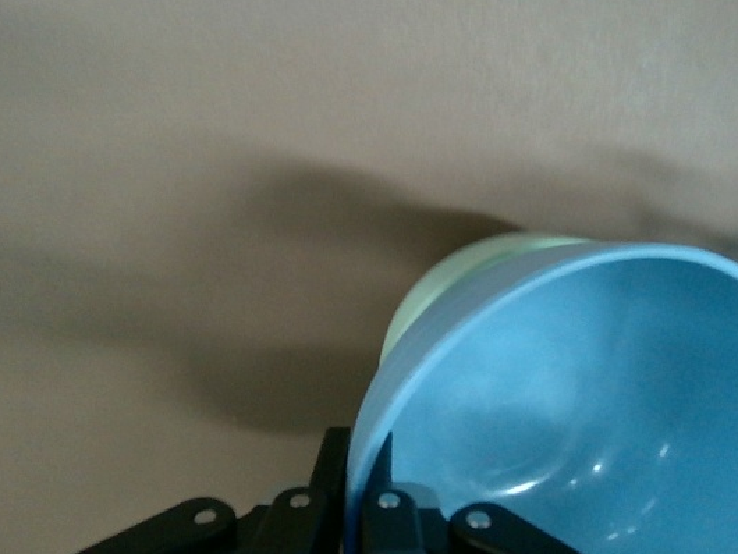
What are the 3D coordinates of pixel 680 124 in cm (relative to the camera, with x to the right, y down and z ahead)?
(15.0, -7.3, 25.2)

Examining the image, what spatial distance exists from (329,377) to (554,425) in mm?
116

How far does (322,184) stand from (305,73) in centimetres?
4.5

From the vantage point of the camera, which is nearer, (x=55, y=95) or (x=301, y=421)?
(x=55, y=95)

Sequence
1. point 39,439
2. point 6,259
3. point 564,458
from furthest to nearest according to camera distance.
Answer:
point 39,439 > point 6,259 > point 564,458

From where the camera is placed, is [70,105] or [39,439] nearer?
[70,105]

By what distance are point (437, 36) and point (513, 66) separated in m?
0.036

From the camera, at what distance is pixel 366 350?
268 millimetres

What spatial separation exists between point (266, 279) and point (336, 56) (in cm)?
9.9

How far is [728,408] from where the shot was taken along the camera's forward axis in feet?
0.515

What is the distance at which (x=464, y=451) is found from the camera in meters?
0.190

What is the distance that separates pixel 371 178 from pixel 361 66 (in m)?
0.046

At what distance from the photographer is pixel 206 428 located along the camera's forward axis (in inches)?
10.61

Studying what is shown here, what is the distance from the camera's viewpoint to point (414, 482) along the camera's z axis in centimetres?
17.8

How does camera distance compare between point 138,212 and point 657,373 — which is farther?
point 138,212

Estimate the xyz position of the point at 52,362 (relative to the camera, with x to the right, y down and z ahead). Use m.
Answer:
(-0.139, 0.038, 0.242)

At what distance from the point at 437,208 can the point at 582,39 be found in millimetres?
96

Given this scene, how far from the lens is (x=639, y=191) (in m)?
0.262

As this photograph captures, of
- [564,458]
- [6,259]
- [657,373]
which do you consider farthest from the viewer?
[6,259]

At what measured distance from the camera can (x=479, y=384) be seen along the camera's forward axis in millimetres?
186

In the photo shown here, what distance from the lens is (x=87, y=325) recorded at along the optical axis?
0.239 metres

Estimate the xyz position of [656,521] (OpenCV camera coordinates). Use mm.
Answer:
(94, 80, 171)

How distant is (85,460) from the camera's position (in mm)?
264
